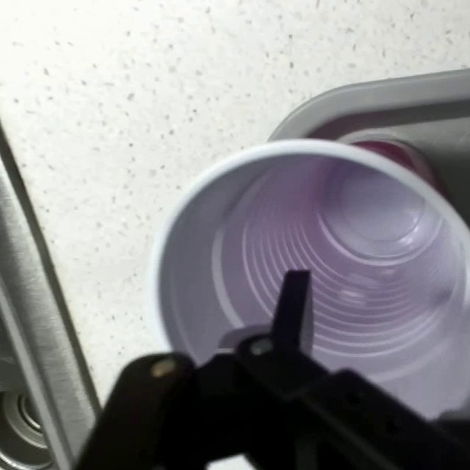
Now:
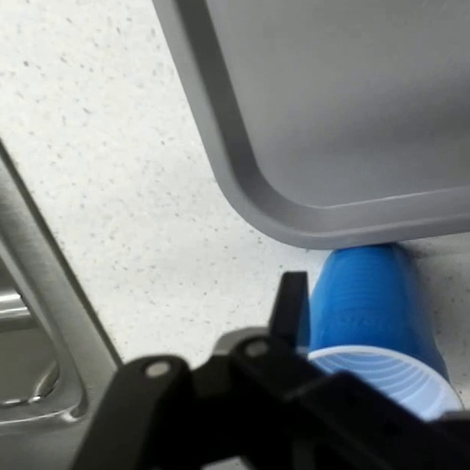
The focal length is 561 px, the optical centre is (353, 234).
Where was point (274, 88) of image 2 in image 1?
out of view
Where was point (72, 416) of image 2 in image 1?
out of view
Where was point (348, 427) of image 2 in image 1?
on the gripper
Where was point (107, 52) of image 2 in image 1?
hidden
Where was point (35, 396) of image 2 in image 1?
out of view
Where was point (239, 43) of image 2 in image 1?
hidden
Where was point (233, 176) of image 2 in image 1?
out of view
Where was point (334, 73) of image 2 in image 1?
out of view
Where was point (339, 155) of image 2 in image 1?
out of view
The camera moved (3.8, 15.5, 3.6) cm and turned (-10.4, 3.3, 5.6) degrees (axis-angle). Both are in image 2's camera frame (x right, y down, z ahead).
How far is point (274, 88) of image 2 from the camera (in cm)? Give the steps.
Same point in image 1: out of view, so can't triangulate
Estimated depth ~ 29.3 cm
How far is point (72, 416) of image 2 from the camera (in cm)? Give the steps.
Same point in image 1: out of view, so can't triangulate
Estimated depth ~ 43.1 cm
